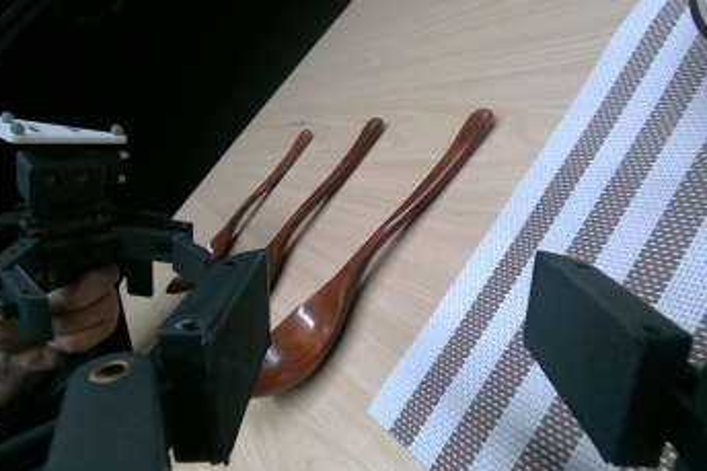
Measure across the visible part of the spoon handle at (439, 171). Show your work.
Physical span ≈ 11.0 cm
Opposite edges: (350, 279), (490, 112)
Span in the image = √((490 − 350)² + (279 − 112)²) = 218 px
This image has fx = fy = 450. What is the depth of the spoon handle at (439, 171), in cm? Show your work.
Distance = focal length × physical span ÷ span in the image = 450 × 11.0 ÷ 218 = 22.7 cm
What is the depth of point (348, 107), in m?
0.389
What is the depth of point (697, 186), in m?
0.137
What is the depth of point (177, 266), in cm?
29.2
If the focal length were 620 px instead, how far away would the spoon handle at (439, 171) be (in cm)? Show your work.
Distance = focal length × physical span ÷ span in the image = 620 × 11.0 ÷ 218 = 31.3 cm
